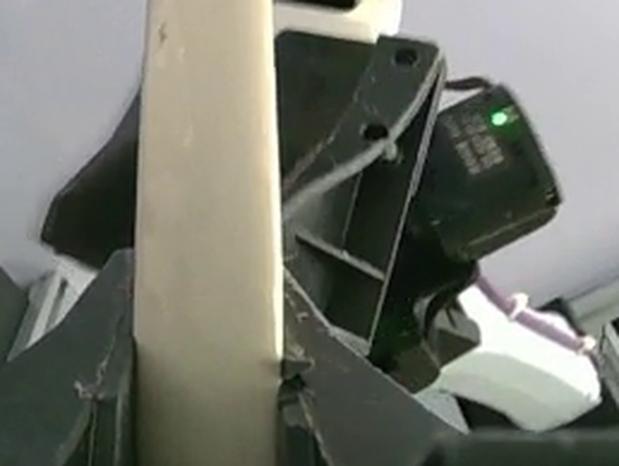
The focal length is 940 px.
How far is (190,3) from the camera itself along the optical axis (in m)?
0.109

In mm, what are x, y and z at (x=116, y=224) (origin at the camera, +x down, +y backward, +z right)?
(-2, -240, -50)

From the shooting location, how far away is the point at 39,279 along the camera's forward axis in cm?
87.9

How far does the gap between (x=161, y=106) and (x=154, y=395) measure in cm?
3.2

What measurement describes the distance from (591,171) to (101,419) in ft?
2.723

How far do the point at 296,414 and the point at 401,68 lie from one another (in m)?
0.226

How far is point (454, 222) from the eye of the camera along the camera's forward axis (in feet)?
1.213

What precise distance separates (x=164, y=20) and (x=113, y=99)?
0.717 metres

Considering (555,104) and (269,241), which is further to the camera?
(555,104)

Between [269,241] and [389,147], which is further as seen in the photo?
[389,147]

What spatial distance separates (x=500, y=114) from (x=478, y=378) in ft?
0.515

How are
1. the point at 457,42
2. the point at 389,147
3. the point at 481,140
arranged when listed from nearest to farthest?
the point at 389,147 → the point at 481,140 → the point at 457,42

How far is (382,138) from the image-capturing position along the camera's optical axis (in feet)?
0.910

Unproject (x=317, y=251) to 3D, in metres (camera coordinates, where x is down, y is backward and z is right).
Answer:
(0.005, -0.267, 0.002)

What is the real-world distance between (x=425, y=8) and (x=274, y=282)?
713 millimetres

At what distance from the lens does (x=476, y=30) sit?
792 mm

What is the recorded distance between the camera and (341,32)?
1.071 feet

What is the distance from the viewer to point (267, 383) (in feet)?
0.322

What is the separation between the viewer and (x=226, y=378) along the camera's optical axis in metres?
0.098

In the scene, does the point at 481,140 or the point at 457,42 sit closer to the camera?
the point at 481,140

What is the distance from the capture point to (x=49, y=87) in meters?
0.794

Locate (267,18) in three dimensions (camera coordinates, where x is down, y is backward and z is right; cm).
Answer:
(-2.5, -10.9, -0.5)

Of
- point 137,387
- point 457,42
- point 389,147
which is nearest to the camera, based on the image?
point 137,387
